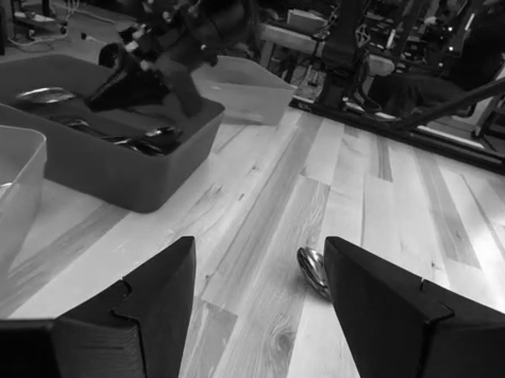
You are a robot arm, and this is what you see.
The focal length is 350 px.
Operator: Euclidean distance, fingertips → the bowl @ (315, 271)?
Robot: The distance from the fingertips to the bowl @ (315, 271) is 19.4 cm.
